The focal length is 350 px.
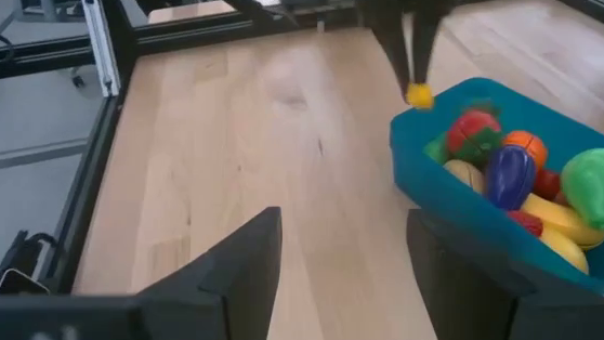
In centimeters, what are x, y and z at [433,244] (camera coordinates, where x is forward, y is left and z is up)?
(8.7, -3.3, -1.8)

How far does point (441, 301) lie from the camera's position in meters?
0.083

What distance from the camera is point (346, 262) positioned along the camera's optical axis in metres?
0.291

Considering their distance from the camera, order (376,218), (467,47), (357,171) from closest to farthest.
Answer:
(376,218) < (357,171) < (467,47)

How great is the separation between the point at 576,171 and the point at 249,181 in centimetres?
28.2

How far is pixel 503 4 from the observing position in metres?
0.610

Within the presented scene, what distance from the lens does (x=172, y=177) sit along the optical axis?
38.4 centimetres

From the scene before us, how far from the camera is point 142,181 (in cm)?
38.3

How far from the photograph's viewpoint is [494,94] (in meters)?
0.330

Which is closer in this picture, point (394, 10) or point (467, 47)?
point (394, 10)

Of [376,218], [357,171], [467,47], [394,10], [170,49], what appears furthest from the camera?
[170,49]

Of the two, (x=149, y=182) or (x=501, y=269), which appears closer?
(x=501, y=269)

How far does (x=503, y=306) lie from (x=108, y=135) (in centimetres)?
48.0

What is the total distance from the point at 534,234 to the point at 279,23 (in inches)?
19.76

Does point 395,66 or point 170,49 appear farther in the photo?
point 170,49

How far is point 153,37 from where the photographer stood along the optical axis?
59.0 centimetres

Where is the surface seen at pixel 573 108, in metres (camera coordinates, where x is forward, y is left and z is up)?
(0.397, -0.317, 0.071)

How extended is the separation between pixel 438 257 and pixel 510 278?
2.2cm

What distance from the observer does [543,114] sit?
11.78 inches

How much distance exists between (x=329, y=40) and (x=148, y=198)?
0.372m

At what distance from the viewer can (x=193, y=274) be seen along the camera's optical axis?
64mm

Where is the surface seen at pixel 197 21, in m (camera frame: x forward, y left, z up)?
(0.616, 0.180, 0.258)

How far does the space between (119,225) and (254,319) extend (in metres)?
0.323
